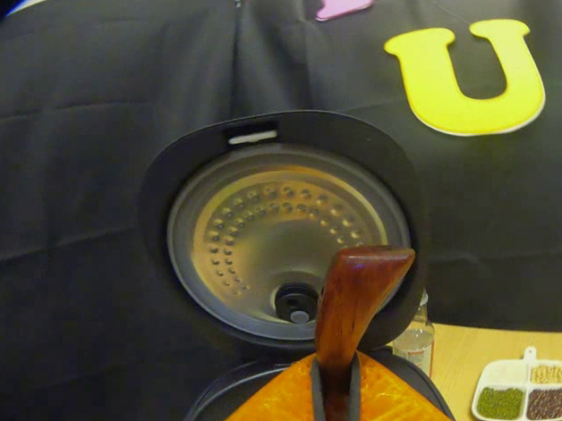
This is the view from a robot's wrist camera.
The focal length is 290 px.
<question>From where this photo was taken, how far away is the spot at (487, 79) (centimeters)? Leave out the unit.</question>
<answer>43.7</answer>
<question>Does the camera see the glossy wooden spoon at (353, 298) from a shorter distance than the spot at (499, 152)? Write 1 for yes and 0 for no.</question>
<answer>1</answer>
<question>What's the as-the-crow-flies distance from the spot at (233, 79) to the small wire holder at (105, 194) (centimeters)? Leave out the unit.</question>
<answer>Not visible.</answer>
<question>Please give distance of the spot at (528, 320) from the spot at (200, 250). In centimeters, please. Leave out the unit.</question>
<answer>66.8</answer>
